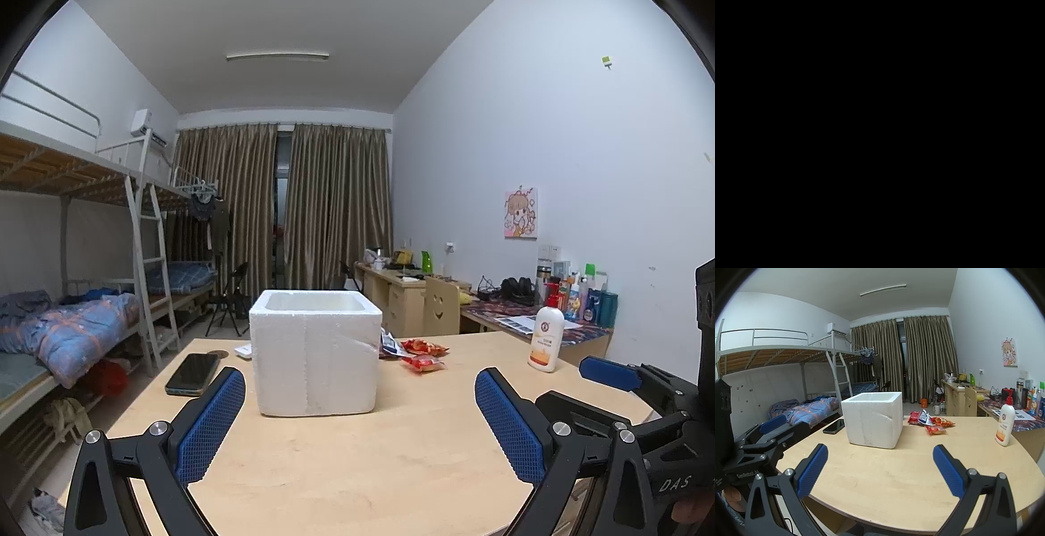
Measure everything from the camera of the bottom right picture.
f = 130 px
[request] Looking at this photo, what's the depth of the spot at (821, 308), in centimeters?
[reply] roughly 238.1 cm
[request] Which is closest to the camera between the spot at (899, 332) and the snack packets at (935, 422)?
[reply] the snack packets at (935, 422)
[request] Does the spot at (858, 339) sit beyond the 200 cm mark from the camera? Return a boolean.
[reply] true
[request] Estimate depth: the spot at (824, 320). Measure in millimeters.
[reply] roughly 2626 mm
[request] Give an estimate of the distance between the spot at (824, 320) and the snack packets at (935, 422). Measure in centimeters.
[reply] roughly 371.5 cm
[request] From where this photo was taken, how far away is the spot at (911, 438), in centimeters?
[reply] roughly 44.6 cm
